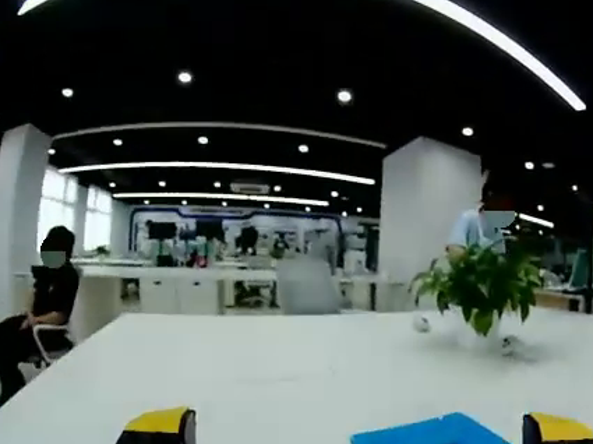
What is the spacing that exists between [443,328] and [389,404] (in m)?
0.654

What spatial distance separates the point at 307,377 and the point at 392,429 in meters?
0.312

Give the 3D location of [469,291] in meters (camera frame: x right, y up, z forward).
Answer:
(0.455, -0.174, 0.666)

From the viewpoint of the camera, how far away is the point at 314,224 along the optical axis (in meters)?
5.478

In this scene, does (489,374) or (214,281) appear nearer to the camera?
(489,374)

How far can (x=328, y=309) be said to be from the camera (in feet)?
6.056

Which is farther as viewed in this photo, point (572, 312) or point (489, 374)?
point (572, 312)

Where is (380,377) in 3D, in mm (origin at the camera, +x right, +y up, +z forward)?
(171, -333, 550)

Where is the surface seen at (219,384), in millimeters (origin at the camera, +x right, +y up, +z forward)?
(-167, -306, 505)

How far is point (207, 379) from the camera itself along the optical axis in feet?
1.726

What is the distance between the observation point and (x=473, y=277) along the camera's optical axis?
650 mm

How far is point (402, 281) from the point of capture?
10.822 ft

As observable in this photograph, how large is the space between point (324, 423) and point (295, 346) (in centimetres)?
39.8

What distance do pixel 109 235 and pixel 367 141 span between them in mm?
5930

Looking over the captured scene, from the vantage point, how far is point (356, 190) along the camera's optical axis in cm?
539.9

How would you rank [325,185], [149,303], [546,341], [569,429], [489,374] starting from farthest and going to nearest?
[325,185] → [149,303] → [546,341] → [489,374] → [569,429]

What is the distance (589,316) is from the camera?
0.949m

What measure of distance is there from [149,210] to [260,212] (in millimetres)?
2606

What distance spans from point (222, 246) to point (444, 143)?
13.633 feet

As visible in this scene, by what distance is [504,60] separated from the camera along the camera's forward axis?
1805mm

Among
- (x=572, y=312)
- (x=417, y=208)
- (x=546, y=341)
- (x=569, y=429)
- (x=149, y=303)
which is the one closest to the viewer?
(x=569, y=429)

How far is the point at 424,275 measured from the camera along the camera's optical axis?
32.39 inches
